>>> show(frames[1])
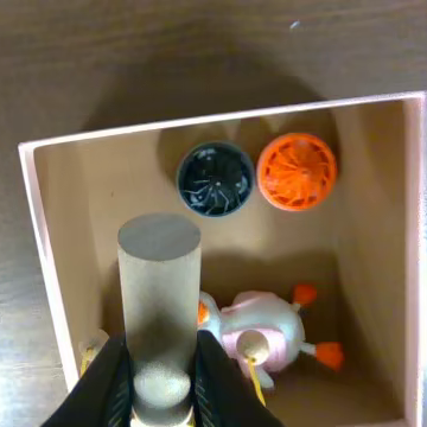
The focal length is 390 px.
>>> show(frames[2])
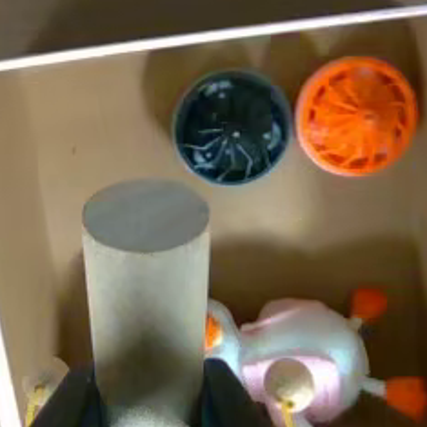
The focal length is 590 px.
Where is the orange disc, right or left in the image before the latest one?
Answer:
Right.
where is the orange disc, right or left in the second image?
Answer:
Right.
